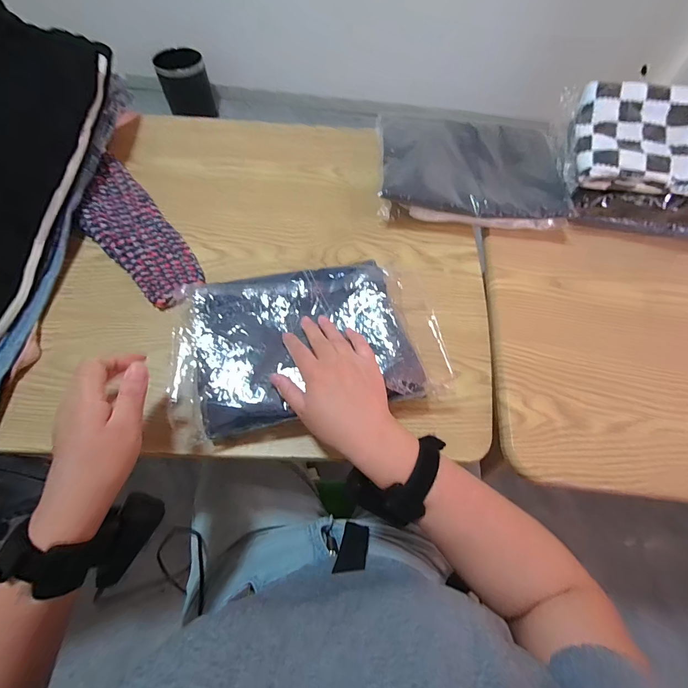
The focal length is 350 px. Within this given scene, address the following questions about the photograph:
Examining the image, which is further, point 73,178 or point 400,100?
point 400,100

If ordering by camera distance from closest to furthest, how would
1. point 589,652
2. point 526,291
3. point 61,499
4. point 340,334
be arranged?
point 589,652 < point 61,499 < point 340,334 < point 526,291

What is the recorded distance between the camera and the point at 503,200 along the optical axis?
1.655 ft

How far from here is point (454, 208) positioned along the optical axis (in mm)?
495

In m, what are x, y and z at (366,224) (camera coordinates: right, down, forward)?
(0.036, -0.187, 0.543)

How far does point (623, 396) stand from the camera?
426 mm

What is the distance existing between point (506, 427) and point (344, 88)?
2565mm

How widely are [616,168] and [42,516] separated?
703 mm

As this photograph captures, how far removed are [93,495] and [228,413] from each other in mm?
120

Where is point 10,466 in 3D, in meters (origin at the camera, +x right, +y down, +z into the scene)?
(-0.395, 0.145, 0.438)

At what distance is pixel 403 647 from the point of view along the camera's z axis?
0.734 ft

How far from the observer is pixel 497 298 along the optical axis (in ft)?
1.573

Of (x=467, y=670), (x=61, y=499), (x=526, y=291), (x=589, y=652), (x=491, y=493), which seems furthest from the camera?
(x=526, y=291)

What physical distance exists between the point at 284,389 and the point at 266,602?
168 millimetres

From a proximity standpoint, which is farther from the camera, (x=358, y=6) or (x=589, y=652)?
(x=358, y=6)

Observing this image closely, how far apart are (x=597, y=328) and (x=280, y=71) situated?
7.960ft

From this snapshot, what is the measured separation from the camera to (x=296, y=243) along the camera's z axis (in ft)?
1.716

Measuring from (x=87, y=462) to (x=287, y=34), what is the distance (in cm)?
254.0

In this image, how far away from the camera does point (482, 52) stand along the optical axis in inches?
78.90

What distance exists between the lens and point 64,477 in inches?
10.43

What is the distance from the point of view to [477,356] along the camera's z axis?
17.48 inches

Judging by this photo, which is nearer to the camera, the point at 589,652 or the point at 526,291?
the point at 589,652

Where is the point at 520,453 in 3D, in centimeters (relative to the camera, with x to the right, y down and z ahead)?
(19.5, 12.0, 38.3)
